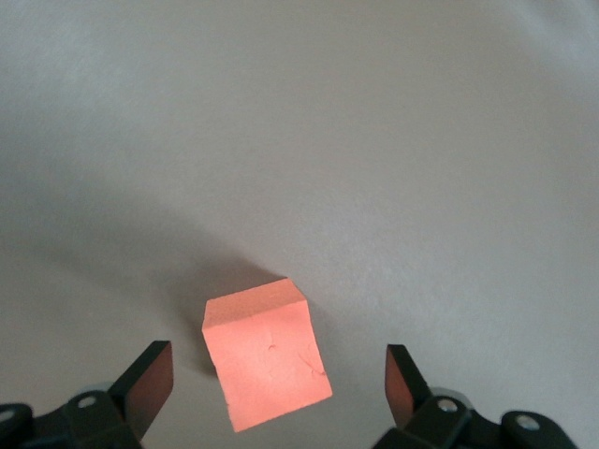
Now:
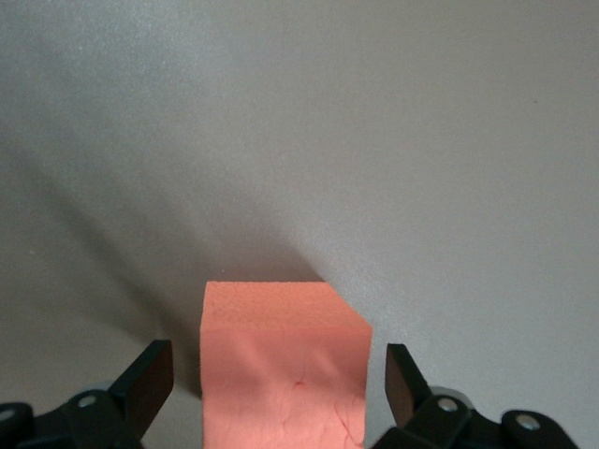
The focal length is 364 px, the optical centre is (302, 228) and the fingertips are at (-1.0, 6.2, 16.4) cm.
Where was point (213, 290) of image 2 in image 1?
[211, 305]
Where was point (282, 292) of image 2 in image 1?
[256, 293]
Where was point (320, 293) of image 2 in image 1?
[282, 286]
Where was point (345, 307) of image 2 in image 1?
[295, 291]
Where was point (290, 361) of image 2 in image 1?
[262, 334]
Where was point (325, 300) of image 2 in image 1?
[283, 291]
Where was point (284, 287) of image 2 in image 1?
[258, 289]
